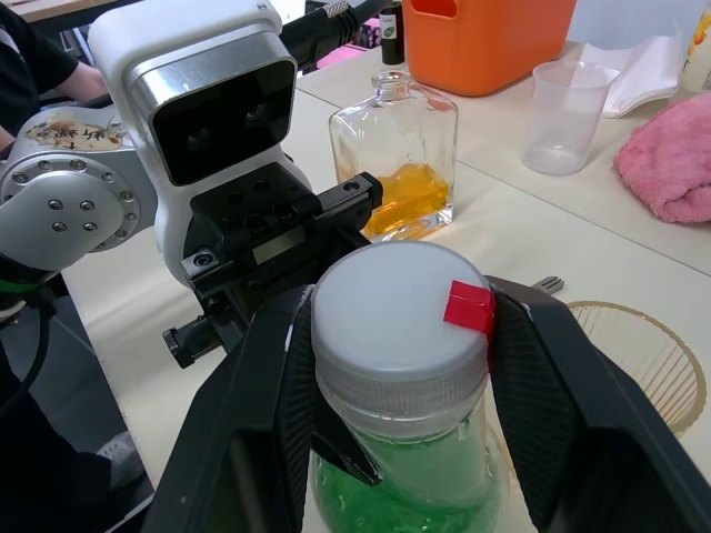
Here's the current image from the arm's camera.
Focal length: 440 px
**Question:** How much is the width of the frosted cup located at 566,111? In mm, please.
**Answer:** 61mm

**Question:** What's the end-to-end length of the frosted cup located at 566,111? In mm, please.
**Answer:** 109mm

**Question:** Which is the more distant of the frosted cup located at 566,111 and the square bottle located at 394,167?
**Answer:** the frosted cup

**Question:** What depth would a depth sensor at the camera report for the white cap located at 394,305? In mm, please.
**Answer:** 84mm

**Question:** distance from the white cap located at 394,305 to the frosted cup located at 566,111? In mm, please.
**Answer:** 406mm

